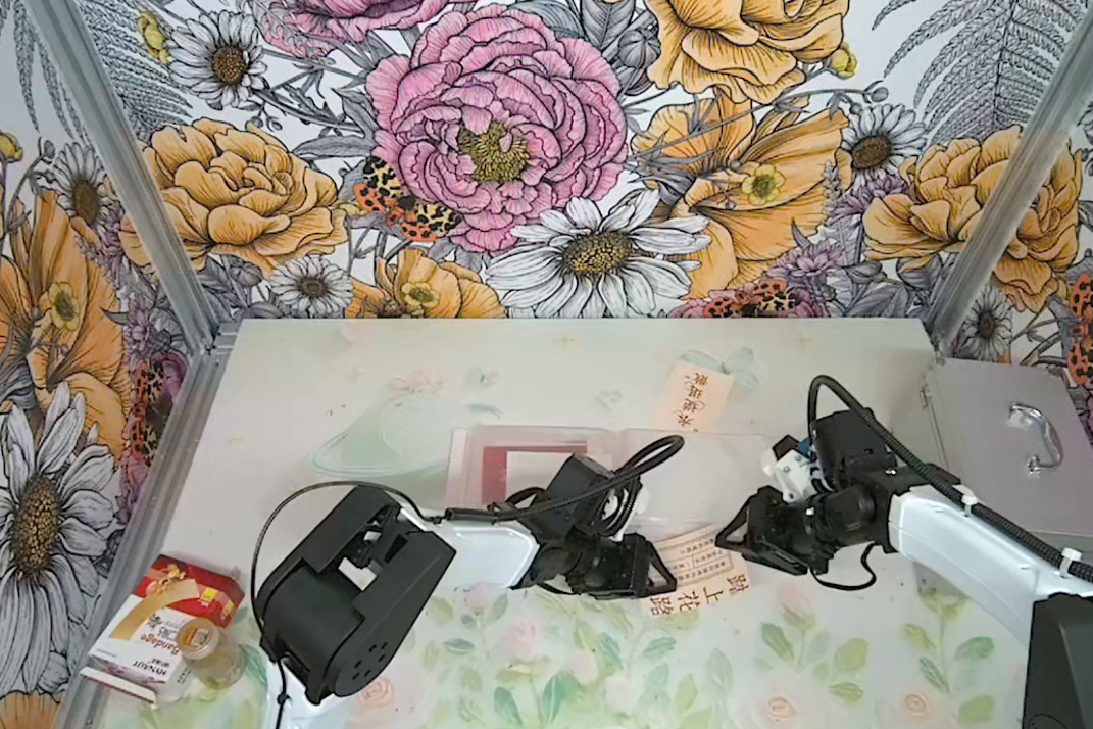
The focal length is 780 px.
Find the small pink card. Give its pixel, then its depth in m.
(693, 397), 1.155 m
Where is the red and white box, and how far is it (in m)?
(137, 652), 0.855 m
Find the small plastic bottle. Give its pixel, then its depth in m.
(205, 655), 0.808 m
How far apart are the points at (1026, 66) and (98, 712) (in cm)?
134.1
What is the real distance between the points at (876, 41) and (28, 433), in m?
1.08
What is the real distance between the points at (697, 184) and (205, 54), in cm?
64.9
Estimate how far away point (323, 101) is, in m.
0.99
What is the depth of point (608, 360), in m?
1.22
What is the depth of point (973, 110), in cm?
100.2
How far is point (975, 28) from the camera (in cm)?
92.1
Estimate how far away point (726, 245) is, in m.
1.17
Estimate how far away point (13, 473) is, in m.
0.83
